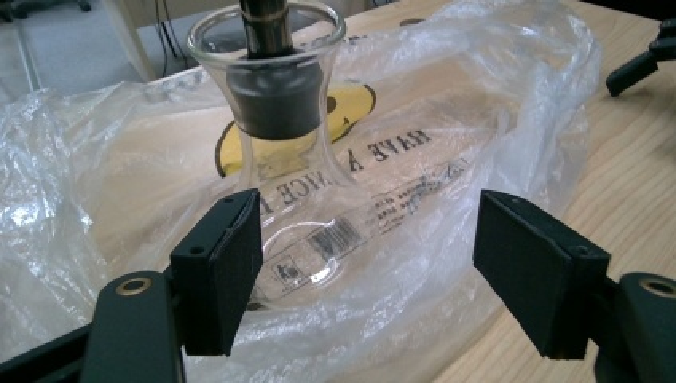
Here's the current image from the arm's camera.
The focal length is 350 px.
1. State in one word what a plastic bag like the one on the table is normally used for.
Carrying
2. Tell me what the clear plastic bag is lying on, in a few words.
On the wooden table
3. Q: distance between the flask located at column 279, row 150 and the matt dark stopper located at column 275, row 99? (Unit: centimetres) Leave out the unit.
2.5
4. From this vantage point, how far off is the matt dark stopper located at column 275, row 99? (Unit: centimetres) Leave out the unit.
11.9
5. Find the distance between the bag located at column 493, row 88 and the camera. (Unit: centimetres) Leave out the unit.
29.7
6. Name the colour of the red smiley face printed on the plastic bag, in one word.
Yellow
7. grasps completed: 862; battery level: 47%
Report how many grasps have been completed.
862 grasps have been completed.
